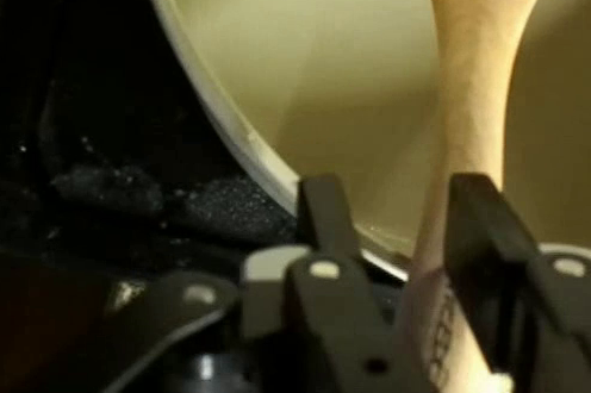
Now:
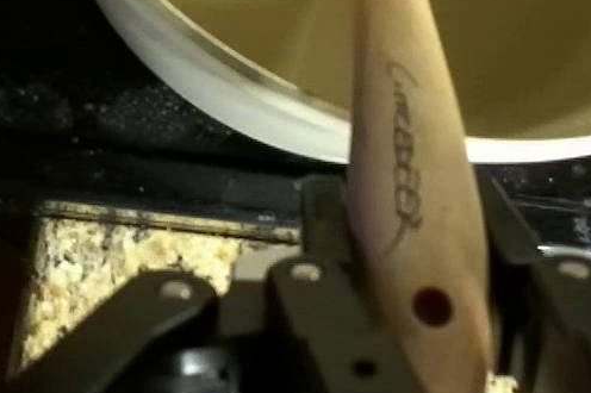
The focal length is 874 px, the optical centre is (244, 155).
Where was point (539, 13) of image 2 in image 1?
out of view
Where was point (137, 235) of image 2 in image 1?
hidden
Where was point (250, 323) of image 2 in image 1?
on the gripper
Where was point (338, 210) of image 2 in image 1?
moved
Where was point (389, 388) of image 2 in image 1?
on the gripper
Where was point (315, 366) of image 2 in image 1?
on the gripper
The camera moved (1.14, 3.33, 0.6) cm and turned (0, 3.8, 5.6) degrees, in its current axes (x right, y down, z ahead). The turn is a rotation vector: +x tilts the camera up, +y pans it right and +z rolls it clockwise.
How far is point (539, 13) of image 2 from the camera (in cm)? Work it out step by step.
Match in image 1: out of view, so can't triangulate
Estimated depth ~ 31.0 cm
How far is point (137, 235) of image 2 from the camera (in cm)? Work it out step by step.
Match in image 1: hidden, so can't triangulate
Estimated depth ~ 34.9 cm
